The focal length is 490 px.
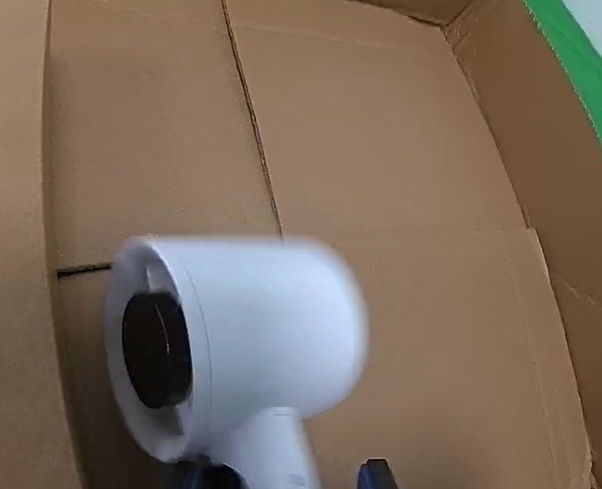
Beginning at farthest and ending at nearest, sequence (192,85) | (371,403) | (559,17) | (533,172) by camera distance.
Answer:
1. (559,17)
2. (533,172)
3. (192,85)
4. (371,403)

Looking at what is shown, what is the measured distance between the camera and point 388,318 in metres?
0.212

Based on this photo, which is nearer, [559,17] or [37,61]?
[37,61]

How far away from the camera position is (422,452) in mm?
194

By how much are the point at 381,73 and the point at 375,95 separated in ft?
0.069

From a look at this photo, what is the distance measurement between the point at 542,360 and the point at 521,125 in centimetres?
14.6

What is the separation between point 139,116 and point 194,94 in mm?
30

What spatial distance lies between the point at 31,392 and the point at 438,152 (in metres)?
0.243

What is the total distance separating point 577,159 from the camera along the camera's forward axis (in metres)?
0.256

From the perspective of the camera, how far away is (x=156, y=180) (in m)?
0.193

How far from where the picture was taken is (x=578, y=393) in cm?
25.3

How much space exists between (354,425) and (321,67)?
185 millimetres

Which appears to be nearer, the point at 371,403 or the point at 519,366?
the point at 371,403

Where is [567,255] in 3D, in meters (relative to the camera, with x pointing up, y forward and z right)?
(0.000, 0.265, 0.158)

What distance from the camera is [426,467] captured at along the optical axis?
0.192m

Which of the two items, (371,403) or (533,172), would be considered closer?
(371,403)

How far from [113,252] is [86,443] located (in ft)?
0.228

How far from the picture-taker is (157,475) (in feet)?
0.476

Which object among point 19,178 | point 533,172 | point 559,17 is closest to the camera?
point 19,178

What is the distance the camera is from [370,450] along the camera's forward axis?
18.4cm

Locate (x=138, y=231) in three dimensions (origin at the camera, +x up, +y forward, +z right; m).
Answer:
(0.006, 0.180, -0.061)

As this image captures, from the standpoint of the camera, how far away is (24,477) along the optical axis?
0.079 metres

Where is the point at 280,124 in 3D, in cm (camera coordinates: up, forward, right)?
(5.7, 23.0, -0.9)
